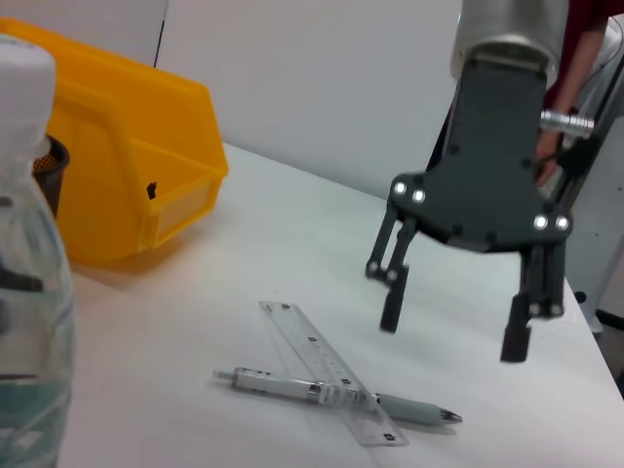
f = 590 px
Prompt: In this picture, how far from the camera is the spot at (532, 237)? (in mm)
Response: approx. 278 mm

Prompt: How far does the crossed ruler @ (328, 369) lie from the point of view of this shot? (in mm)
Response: approx. 378 mm

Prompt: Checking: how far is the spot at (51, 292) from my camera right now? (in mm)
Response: approx. 133 mm

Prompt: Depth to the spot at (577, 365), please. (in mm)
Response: approx. 492 mm

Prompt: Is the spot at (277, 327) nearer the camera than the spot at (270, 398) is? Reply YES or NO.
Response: NO

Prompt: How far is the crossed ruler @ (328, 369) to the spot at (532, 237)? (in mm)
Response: approx. 160 mm

